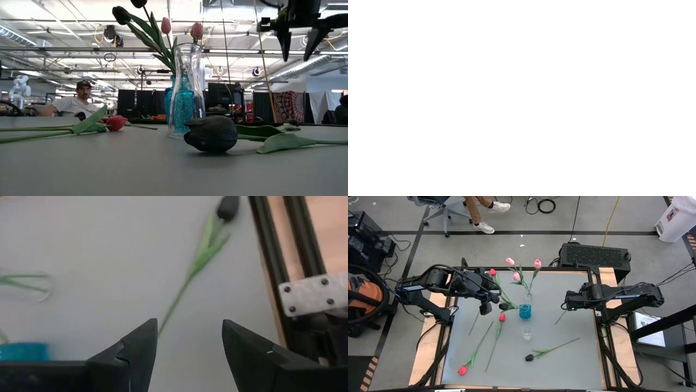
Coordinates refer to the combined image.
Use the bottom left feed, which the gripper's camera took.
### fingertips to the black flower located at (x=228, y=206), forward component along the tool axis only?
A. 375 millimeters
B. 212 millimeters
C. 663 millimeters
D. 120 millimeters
B

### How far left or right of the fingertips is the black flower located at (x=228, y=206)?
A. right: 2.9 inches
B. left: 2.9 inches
A

